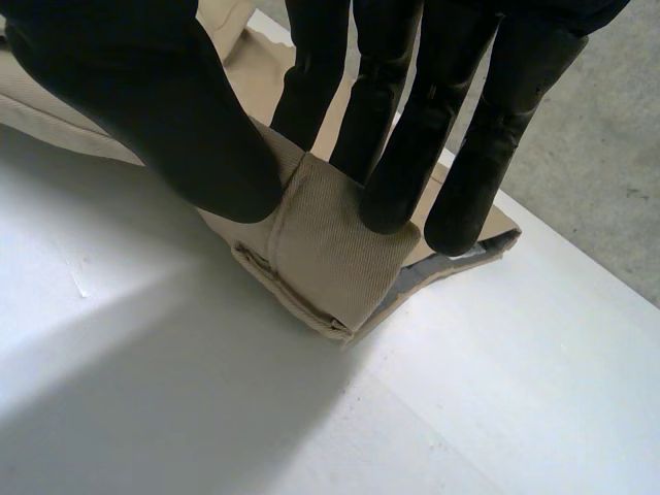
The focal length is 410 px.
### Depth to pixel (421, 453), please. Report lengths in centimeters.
~17.6 cm

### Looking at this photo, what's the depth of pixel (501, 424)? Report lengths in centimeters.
~21.8 cm

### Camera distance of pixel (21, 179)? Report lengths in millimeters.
~171 mm

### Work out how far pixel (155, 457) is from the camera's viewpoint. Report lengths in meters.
~0.123 m

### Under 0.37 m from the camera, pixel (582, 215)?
No

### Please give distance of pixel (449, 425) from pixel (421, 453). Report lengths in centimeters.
~2.8 cm

